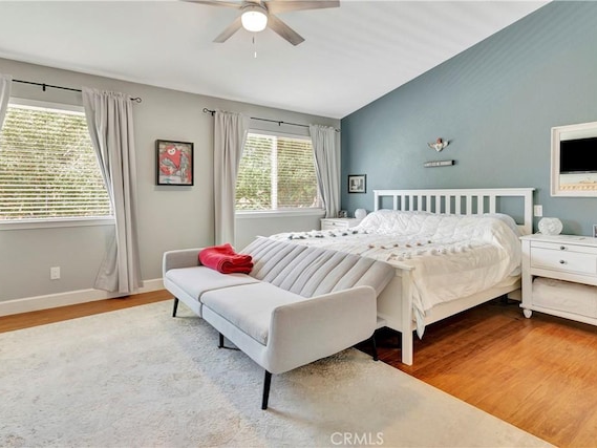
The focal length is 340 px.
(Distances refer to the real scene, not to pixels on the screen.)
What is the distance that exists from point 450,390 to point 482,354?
667 mm

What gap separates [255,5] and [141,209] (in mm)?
2705

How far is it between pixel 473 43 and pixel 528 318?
3.11m

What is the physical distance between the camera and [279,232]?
17.6ft

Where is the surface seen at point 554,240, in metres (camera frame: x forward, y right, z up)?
(3.14, 2.31, -0.15)

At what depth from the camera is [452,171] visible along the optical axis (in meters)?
4.42

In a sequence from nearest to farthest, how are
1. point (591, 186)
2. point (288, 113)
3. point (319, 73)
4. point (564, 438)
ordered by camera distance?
point (564, 438) < point (591, 186) < point (319, 73) < point (288, 113)

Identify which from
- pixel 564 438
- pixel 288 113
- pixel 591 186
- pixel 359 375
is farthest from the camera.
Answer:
pixel 288 113

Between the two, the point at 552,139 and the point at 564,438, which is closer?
the point at 564,438

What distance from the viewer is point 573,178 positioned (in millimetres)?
3392

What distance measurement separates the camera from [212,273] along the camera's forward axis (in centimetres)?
307

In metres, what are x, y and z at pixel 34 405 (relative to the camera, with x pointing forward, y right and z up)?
(1.90, -1.50, -1.03)

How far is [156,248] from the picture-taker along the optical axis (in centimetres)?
424

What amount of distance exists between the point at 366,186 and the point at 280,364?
4.23 meters

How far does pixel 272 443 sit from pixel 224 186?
347cm

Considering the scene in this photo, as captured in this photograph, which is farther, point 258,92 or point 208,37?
point 258,92

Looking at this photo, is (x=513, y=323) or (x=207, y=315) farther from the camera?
(x=513, y=323)

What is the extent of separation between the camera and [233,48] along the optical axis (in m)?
3.56

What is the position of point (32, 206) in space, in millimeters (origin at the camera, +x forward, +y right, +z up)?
(3484, -2765, 186)

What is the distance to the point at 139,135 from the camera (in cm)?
404

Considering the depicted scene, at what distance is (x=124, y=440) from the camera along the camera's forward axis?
64.6 inches

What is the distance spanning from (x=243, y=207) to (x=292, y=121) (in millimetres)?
1597

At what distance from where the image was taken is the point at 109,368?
231cm
